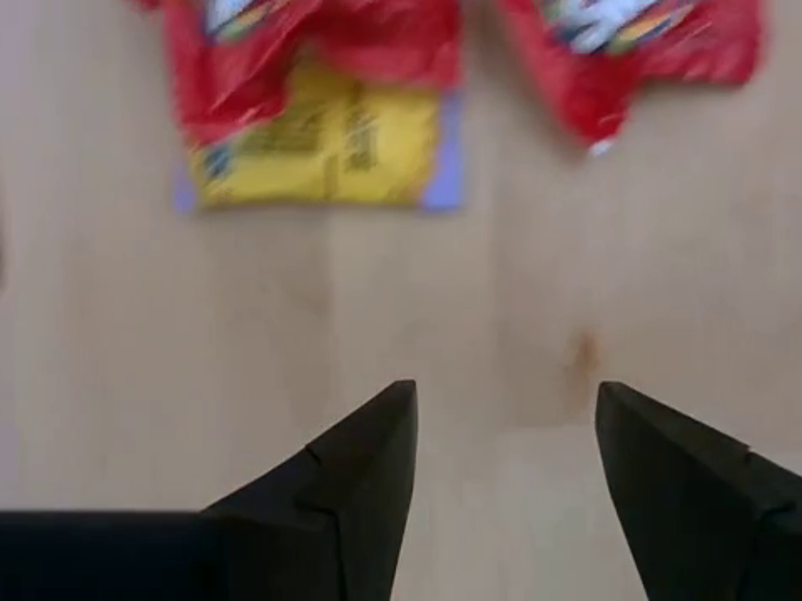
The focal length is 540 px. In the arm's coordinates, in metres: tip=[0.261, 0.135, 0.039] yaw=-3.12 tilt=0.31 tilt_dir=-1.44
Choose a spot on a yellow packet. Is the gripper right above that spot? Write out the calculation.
Yellow packet: pixel (314, 151)
Where the gripper would land: (502, 358)
Gap right in the image ≈ -0.049 m
Gap up in the image ≈ 0.055 m
Image right, in the arm's axes = (cos(yaw), sin(yaw)) = (cos(-3.12), sin(-3.12)) = (-1.000, -0.022)
Image up, in the arm's axes = (-sin(yaw), cos(yaw)) = (0.022, -1.000)
Move = gap right × image right + gap up × image up = -0.049 × (-1.000, -0.022) + 0.055 × (0.022, -1.000) = (0.050, -0.054) m
Goal = tip + move = (0.261, 0.135) + (0.050, -0.054) = (0.311, 0.081) m
Length of the move = √(0.050² + (-0.054)²) = 0.074 m
Lined up (within 0.02 m)? 0.074 ≥ 0.02, so no
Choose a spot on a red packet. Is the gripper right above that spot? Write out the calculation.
Red packet: pixel (632, 40)
Where the gripper would land: (502, 358)
Gap right in the image ≈ 0.030 m
Gap up in the image ≈ 0.081 m
Image right, in the arm's axes = (cos(yaw), sin(yaw)) = (cos(-3.12), sin(-3.12)) = (-1.000, -0.022)
Image up, in the arm's axes = (-sin(yaw), cos(yaw)) = (0.022, -1.000)
Move = gap right × image right + gap up × image up = 0.030 × (-1.000, -0.022) + 0.081 × (0.022, -1.000) = (-0.028, -0.082) m
Goal = tip + move = (0.261, 0.135) + (-0.028, -0.082) = (0.233, 0.053) m
Length of the move = √((-0.028)² + (-0.082)²) = 0.087 m
Lined up (within 0.02 m)? 0.087 ≥ 0.02, so no
